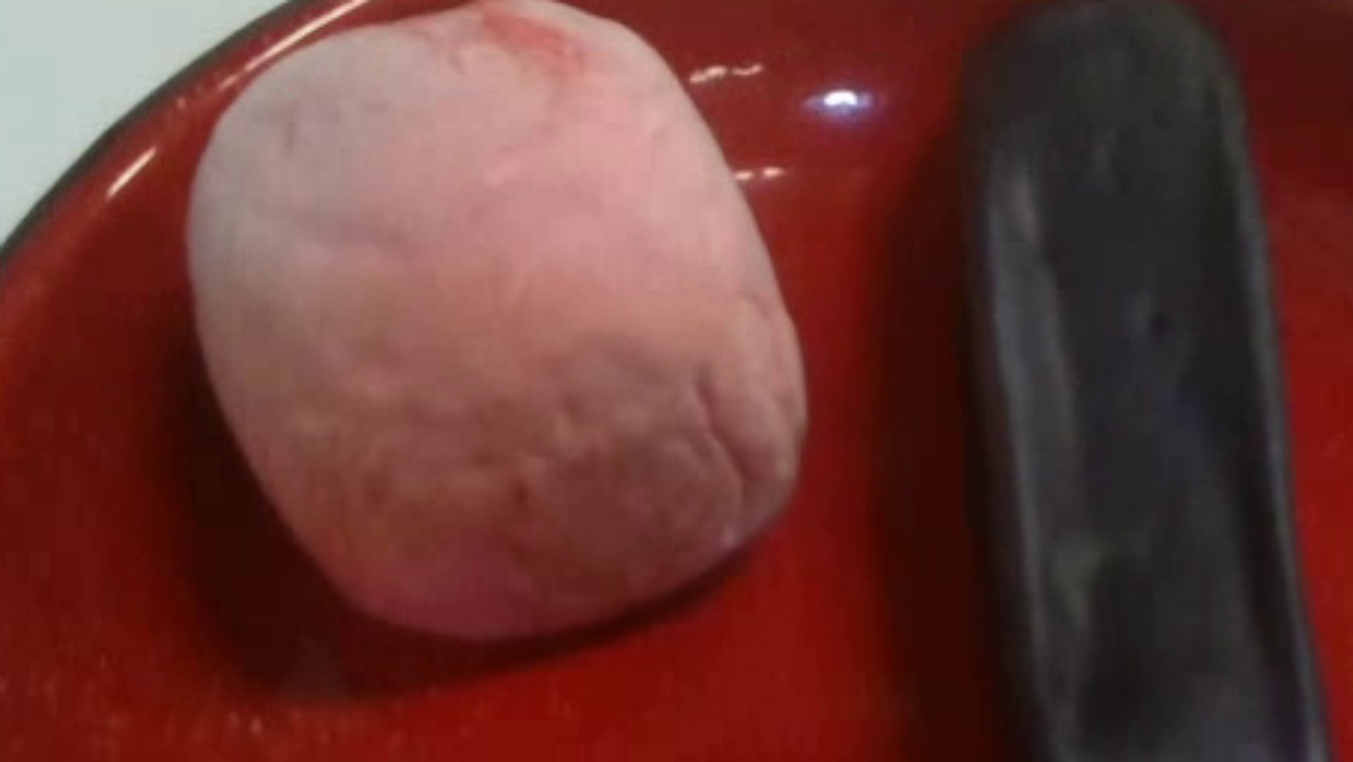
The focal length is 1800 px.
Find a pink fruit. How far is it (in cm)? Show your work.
Pixel: (503, 351)
Edge pixels: (372, 27), (609, 618)
Apparent size = √((609 − 372)² + (618 − 27)²) = 637 px
Real size ≈ 7.3 cm
Depth = focal length × real size / apparent size = 1800 × 7.3 / 637 = 20.6 cm
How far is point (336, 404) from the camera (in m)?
0.20
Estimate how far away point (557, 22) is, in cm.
20.5
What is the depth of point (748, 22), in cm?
26.9
